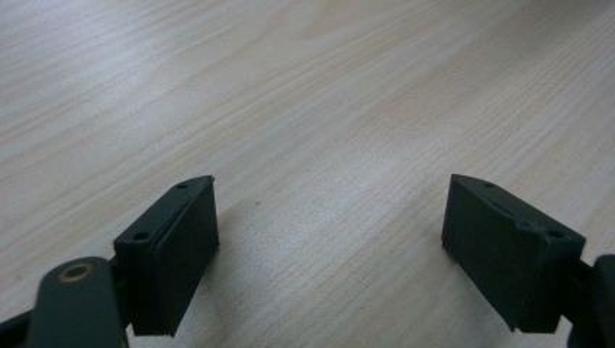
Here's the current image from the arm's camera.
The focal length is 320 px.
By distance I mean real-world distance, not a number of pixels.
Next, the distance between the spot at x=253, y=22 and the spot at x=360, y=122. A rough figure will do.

Looks like 8 cm.

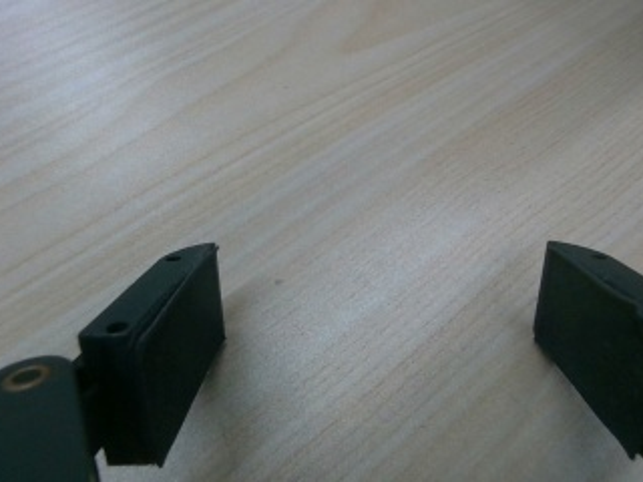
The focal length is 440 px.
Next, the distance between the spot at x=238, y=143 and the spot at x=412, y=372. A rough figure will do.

Looks like 9 cm.

